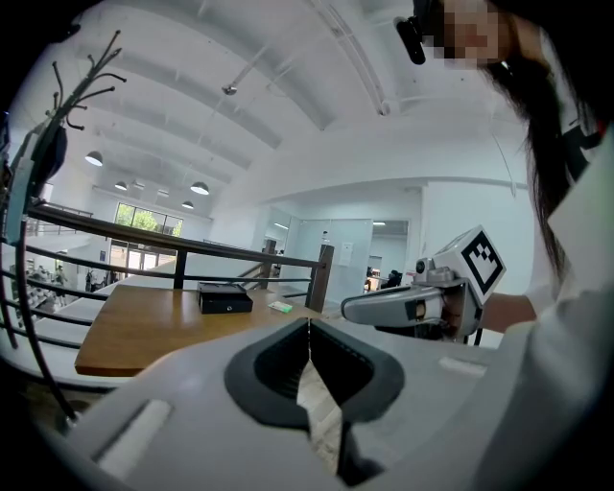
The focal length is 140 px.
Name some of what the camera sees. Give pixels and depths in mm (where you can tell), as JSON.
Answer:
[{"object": "table", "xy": [145, 331]}, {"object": "container", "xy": [225, 300], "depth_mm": 576}]

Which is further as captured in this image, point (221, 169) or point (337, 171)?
point (221, 169)

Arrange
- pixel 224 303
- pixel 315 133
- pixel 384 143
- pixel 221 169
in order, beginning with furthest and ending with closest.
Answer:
pixel 221 169 > pixel 315 133 > pixel 384 143 > pixel 224 303

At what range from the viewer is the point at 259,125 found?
258.1 centimetres

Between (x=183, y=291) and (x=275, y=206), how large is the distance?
149.30 inches

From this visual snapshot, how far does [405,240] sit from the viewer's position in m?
4.818

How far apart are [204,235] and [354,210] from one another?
5655 millimetres

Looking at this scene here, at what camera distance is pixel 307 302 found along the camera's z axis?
5.911 feet

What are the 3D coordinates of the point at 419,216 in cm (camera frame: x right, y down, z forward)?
(256.0, -71.0, 282.6)

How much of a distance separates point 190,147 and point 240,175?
174.1cm

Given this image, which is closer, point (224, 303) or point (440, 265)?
point (440, 265)

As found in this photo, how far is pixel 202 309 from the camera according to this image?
19.66 inches

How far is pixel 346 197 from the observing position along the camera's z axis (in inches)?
154.29

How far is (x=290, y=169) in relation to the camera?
8.948ft

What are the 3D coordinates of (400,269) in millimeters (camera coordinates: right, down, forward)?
(3446, 862, 4869)

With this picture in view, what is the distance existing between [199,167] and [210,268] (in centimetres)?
386.1

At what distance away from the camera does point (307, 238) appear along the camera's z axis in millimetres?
4580

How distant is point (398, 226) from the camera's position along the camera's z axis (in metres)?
4.636
